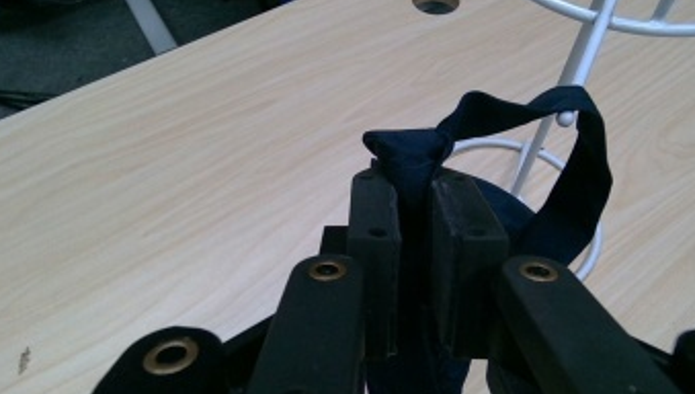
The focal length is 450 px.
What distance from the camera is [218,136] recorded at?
14.88 inches

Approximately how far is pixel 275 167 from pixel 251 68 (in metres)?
0.118

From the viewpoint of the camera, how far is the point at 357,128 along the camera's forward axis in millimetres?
375

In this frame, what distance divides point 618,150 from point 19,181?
0.477m

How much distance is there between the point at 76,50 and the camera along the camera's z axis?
4.715ft

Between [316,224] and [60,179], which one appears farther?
[60,179]

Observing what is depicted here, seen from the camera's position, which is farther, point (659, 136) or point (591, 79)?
point (591, 79)

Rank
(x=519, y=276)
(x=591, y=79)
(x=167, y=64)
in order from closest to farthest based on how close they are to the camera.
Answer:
(x=519, y=276)
(x=591, y=79)
(x=167, y=64)

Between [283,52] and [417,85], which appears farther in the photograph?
[283,52]

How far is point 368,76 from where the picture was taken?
0.408m

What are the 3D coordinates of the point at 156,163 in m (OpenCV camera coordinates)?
(-0.151, -0.027, 0.366)

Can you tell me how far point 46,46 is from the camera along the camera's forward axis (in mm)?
1453

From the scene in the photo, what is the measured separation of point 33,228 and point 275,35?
263mm

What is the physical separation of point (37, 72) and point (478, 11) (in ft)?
4.656

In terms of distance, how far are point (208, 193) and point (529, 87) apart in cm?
29.1

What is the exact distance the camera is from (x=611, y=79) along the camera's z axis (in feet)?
1.285

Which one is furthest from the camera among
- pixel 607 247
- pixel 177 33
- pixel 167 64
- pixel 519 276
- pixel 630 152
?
pixel 177 33

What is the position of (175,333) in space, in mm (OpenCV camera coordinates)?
(-25, 20, 66)

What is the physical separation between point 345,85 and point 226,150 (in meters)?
0.120

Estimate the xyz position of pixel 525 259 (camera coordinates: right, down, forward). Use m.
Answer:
(0.032, 0.011, 0.077)

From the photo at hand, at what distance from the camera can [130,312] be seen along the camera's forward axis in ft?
0.983

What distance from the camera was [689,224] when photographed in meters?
0.309

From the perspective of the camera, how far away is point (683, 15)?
0.437 m
